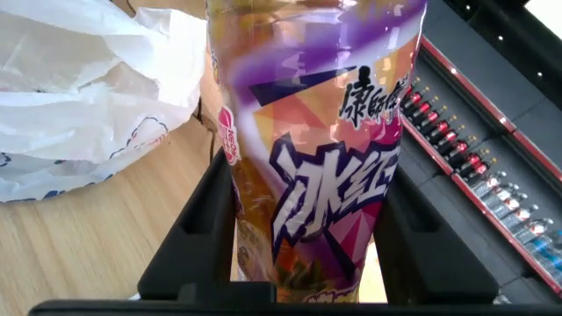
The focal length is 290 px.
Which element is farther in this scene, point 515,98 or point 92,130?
point 515,98

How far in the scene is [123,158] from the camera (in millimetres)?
263

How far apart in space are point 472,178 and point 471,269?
1.96 m

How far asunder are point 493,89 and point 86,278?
206.3 cm

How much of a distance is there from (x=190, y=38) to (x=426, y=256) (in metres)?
0.33

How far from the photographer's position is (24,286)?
175mm

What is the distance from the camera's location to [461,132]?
1.74 metres

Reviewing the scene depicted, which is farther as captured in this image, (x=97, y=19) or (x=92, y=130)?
(x=97, y=19)

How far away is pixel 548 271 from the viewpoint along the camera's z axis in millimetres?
1537

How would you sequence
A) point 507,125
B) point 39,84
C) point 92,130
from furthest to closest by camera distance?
1. point 507,125
2. point 39,84
3. point 92,130

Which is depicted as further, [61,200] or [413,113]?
[413,113]

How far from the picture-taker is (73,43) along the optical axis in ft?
1.03

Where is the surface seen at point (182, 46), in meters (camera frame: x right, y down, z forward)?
(-0.111, -0.129, 0.323)

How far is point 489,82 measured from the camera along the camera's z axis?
1.65 m

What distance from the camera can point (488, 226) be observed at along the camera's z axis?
1.79 metres

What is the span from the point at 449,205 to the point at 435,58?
37.93 inches

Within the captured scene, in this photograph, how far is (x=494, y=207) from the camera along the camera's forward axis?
163.5 cm

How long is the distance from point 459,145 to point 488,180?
0.829 ft

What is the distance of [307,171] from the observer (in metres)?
0.08

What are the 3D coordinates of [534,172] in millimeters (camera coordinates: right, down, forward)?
(1549, 78, 1720)

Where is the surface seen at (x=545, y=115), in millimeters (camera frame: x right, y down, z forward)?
(1514, -253, 1608)

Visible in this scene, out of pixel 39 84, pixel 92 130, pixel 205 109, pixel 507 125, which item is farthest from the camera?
pixel 507 125

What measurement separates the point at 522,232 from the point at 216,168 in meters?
2.05
